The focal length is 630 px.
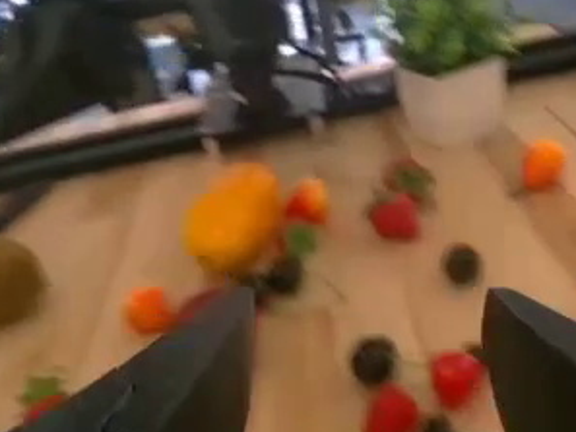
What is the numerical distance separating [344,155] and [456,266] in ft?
0.730

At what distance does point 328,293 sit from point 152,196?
0.813 feet

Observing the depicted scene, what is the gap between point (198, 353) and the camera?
0.258 feet

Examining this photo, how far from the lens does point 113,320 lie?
41.6 cm

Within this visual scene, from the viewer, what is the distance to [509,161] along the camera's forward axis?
482 mm

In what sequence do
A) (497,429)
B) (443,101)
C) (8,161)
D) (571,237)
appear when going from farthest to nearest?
1. (8,161)
2. (443,101)
3. (571,237)
4. (497,429)

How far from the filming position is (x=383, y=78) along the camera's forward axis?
2.148 feet

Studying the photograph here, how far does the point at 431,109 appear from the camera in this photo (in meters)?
0.510

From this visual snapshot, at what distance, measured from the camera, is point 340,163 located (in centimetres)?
54.6

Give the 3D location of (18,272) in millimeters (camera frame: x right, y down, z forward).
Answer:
(-181, 38, 434)

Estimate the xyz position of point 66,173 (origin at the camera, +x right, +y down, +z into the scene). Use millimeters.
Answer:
(-228, -44, 662)

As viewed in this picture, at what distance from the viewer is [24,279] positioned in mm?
436

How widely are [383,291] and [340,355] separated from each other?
5.8cm

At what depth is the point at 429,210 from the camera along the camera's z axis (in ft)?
1.469

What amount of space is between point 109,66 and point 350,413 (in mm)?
221

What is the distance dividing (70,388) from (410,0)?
0.355 meters

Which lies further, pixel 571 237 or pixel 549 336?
pixel 571 237

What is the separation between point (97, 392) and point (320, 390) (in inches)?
10.40

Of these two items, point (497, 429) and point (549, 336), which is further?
point (497, 429)

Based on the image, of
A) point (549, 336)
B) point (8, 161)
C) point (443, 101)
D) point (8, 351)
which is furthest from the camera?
point (8, 161)

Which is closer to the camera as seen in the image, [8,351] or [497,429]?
[497,429]

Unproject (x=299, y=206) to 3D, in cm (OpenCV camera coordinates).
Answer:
(0.9, -0.7, 45.6)

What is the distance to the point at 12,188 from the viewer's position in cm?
66.2
